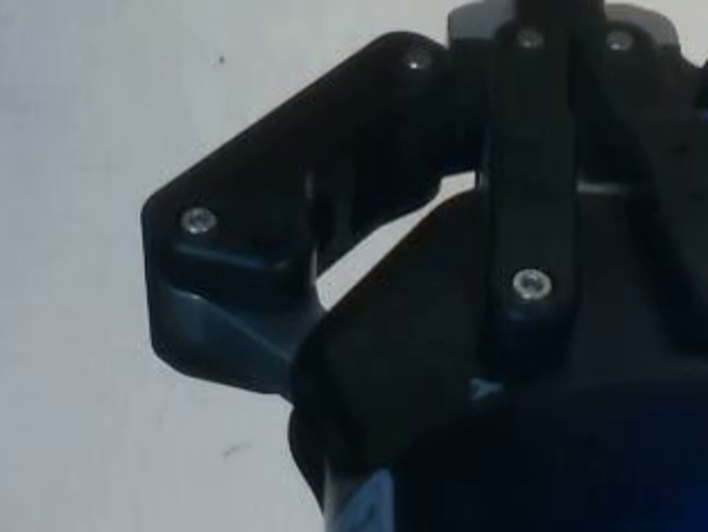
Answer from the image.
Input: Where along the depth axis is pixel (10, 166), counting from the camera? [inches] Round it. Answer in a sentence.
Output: Seen from the camera, pixel (10, 166) lies at a depth of 22 inches.
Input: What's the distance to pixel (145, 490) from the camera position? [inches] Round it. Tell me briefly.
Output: The photo places pixel (145, 490) at a depth of 27 inches.
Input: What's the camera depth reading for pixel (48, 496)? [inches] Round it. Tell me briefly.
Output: The range from the camera to pixel (48, 496) is 27 inches.
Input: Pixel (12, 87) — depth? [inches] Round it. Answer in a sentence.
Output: In this image, the depth of pixel (12, 87) is roughly 21 inches.
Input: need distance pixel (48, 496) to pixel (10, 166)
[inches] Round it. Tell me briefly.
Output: Straight-line distance, pixel (48, 496) to pixel (10, 166): 8 inches.
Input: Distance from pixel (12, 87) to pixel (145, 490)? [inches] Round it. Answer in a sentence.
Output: A straight line from pixel (145, 490) to pixel (12, 87) would be 9 inches long.
